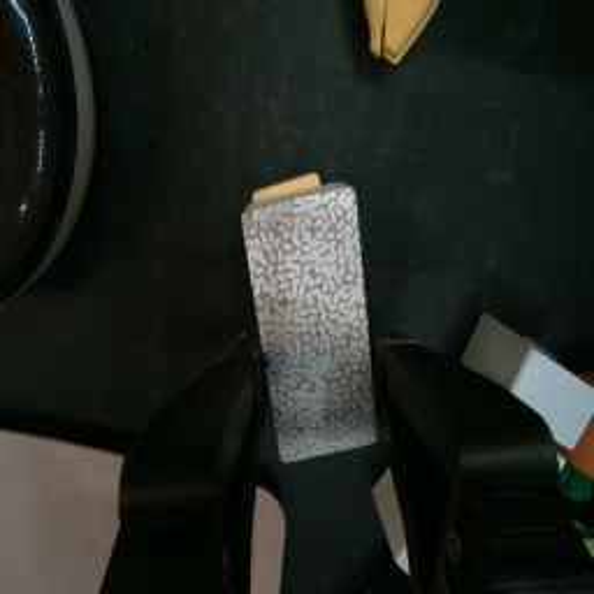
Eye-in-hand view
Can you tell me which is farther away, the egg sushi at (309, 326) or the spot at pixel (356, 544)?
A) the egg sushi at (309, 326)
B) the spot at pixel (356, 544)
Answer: B
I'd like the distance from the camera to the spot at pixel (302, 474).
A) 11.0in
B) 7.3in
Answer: B
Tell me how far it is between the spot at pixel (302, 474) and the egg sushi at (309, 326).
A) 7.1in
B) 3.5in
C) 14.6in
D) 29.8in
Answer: B
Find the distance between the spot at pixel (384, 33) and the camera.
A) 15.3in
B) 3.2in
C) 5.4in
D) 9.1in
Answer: C
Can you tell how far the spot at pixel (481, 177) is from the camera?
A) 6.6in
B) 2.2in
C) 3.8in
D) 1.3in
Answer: A
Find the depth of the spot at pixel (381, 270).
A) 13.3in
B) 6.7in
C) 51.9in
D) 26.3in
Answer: B
